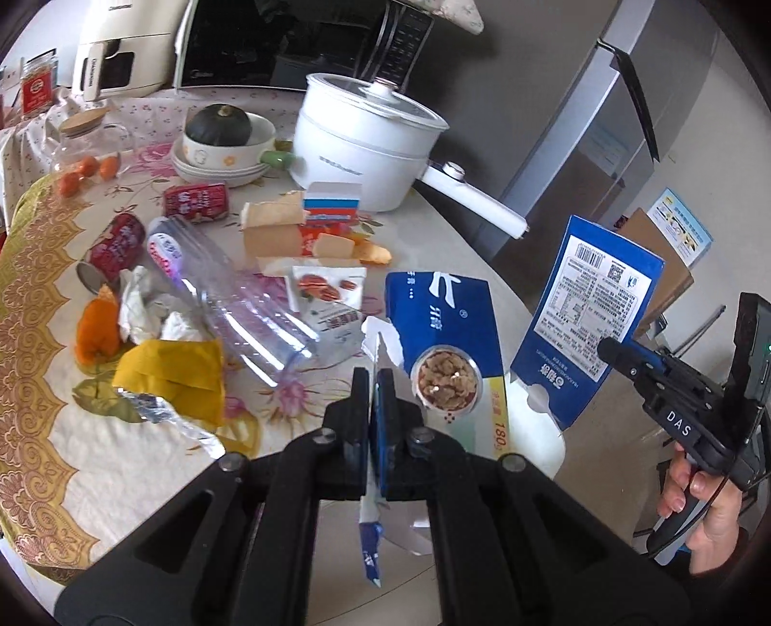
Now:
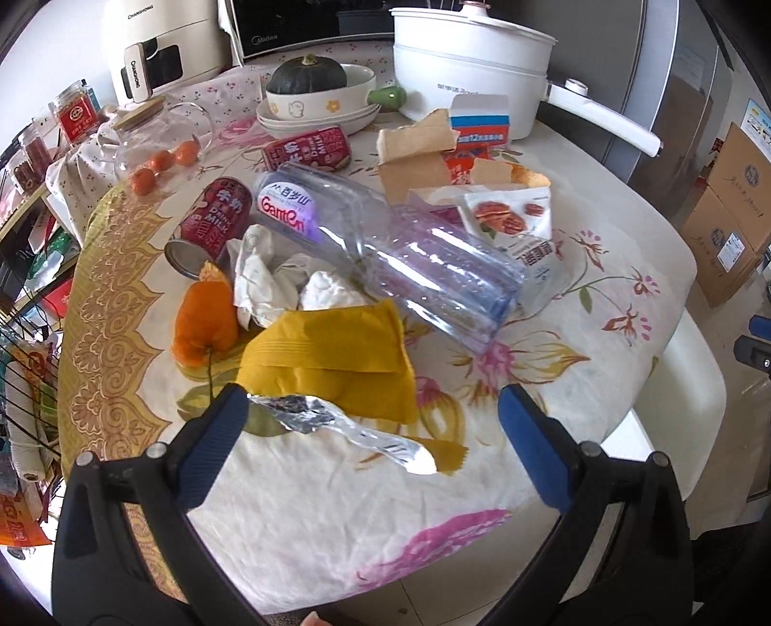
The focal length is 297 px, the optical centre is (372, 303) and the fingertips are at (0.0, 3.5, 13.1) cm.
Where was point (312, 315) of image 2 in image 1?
[164, 343]
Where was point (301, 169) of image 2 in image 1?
[182, 224]
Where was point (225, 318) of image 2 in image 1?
[111, 332]
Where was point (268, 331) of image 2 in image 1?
[137, 348]
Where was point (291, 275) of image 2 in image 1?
[158, 311]
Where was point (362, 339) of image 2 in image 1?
[193, 365]
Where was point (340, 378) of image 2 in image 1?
[176, 388]
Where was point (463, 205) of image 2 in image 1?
[290, 275]
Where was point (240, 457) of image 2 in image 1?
[112, 435]
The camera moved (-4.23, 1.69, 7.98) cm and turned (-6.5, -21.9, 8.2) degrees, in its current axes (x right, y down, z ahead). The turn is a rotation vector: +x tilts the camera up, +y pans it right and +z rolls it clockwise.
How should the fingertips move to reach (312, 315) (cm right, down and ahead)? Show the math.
Match in image 1: (164, 343)
Lens distortion: too large to triangulate
Depth ≈ 14.6 cm
Right of the camera = (x - centre x) * depth / focal length = (312 - 372) * 14.6 / 297 = -2.9 cm
Down from the camera = (y - centre y) * depth / focal length = (315 - 303) * 14.6 / 297 = 0.6 cm
From the fingertips = (right, down, depth) - fingertips = (-2.9, 0.6, 14.6) - (0.0, 3.5, 13.1) = (-2.9, -2.9, 1.5) cm
Would closing now pinch that exact spot? no
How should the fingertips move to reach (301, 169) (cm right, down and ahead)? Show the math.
Match in image 1: (182, 224)
Lens distortion: too large to triangulate
Depth ≈ 21.0 cm
Right of the camera ≈ -5.5 cm
Down from the camera ≈ -10.5 cm
From the fingertips = (right, down, depth) - fingertips = (-5.5, -10.5, 21.0) - (0.0, 3.5, 13.1) = (-5.5, -14.0, 7.9) cm
Would closing now pinch that exact spot? no
